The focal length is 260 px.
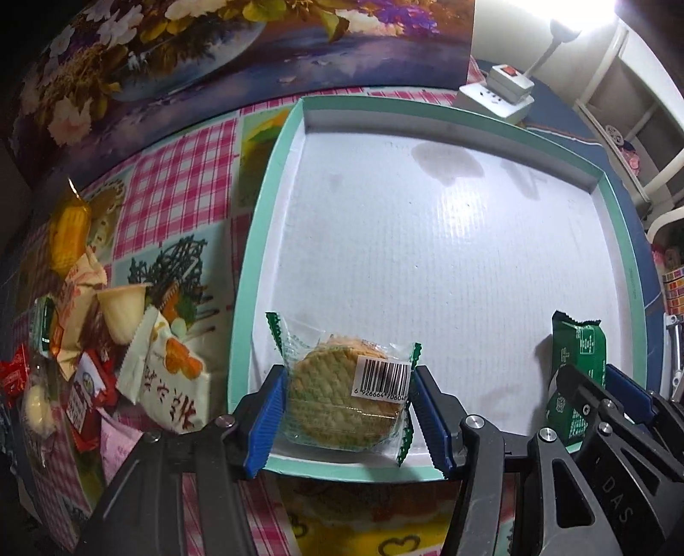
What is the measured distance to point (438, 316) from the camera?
0.139m

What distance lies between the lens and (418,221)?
152 mm

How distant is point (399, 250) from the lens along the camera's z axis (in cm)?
14.8

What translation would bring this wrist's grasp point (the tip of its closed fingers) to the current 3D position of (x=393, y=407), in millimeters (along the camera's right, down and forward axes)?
(20, 10, -28)

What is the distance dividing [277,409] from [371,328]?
0.214 ft

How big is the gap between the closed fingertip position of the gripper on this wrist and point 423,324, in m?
0.048

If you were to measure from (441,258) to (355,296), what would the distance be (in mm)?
56

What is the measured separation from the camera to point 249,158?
0.564 feet

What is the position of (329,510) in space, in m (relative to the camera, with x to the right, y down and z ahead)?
(-0.010, 0.122, 0.118)

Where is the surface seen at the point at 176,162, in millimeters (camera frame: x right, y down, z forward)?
(-153, -125, 177)

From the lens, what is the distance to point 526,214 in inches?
6.08

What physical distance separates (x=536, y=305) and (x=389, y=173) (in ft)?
0.430

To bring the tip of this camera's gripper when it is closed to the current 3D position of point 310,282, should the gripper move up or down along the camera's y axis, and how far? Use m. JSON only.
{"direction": "up", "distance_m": 0.045}

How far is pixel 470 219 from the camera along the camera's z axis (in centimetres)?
15.3

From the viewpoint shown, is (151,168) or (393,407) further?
(151,168)

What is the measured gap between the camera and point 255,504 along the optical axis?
11.8 centimetres

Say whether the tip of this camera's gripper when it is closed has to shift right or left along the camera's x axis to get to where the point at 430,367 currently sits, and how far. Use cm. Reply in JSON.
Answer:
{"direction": "right", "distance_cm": 4.5}

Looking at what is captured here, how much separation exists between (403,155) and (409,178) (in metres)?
0.023

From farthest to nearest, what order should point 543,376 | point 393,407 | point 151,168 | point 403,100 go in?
1. point 151,168
2. point 403,100
3. point 543,376
4. point 393,407

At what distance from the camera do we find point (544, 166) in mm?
165

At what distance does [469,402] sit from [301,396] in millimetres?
91

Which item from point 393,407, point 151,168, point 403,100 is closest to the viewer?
point 393,407

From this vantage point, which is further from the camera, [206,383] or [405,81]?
[405,81]

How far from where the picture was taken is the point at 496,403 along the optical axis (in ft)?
0.413

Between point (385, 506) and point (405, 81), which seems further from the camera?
point (405, 81)

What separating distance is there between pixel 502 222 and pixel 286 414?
0.176 meters

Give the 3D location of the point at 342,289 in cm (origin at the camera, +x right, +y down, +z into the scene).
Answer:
(-0.2, -0.6, 14.3)
